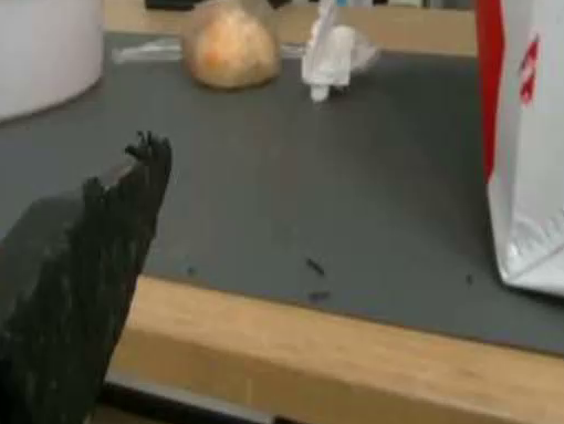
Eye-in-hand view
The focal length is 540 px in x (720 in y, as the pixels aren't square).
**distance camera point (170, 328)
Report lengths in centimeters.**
approximately 28.6 cm

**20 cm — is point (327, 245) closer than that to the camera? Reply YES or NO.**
NO

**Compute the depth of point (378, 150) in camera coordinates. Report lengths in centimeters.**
approximately 40.3 cm

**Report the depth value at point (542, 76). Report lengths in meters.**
approximately 0.229 m

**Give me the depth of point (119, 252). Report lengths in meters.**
approximately 0.108 m

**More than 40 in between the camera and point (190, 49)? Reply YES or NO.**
NO

